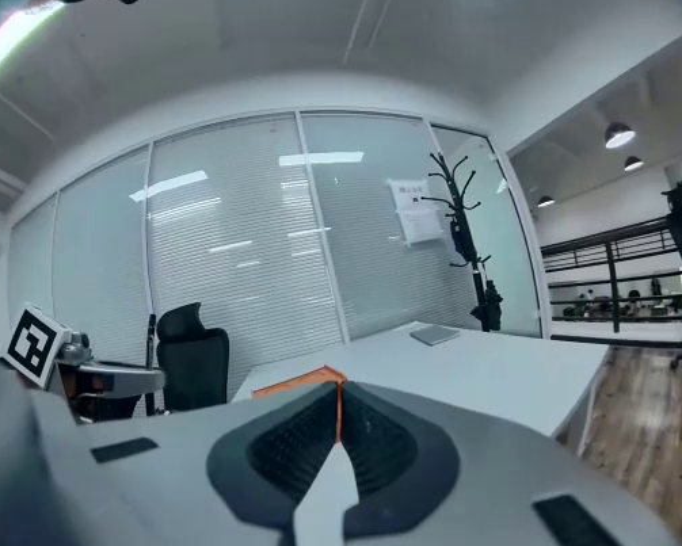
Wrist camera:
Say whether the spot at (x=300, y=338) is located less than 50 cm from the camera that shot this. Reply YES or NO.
NO.
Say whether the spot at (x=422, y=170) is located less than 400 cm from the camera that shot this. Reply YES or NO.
YES.
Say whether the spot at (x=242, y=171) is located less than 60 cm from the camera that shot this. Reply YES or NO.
NO.
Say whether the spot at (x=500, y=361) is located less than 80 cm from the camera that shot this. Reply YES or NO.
YES.
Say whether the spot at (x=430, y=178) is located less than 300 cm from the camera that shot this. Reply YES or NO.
YES.
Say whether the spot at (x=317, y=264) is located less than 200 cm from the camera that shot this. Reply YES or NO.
YES.
